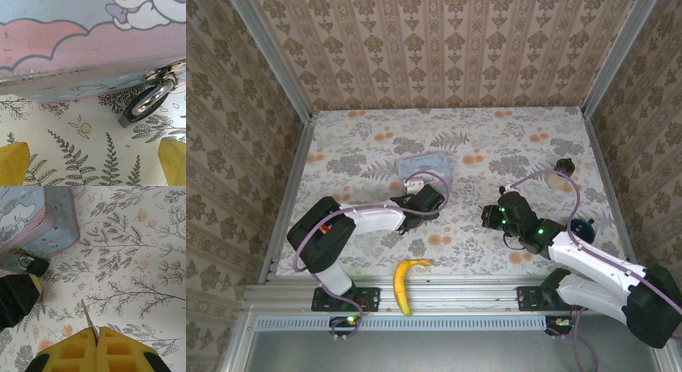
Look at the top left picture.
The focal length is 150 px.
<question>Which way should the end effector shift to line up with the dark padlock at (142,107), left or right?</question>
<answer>Right</answer>
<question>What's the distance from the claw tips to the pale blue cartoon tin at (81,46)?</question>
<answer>69 millimeters</answer>
